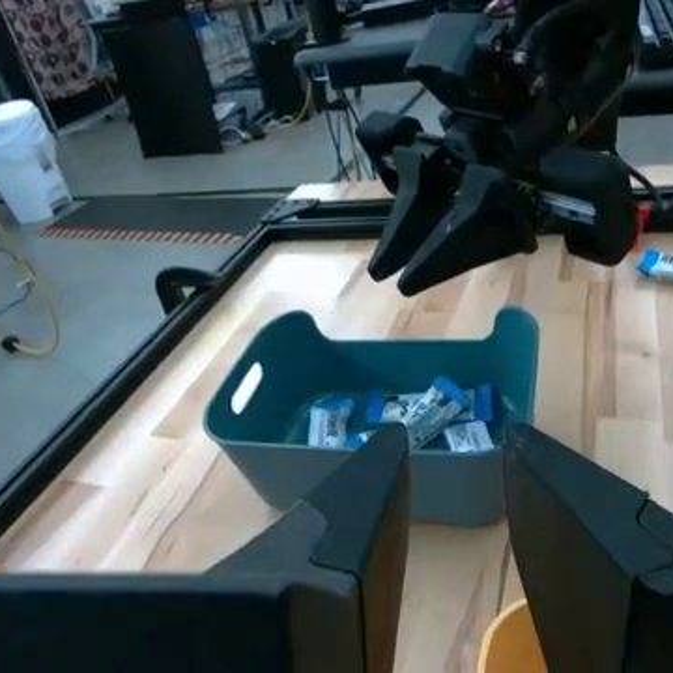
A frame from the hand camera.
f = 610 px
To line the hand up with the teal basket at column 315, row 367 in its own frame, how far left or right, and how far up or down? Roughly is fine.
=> left by 8 cm, down by 13 cm
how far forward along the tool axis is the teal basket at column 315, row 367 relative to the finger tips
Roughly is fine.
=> roughly 34 cm
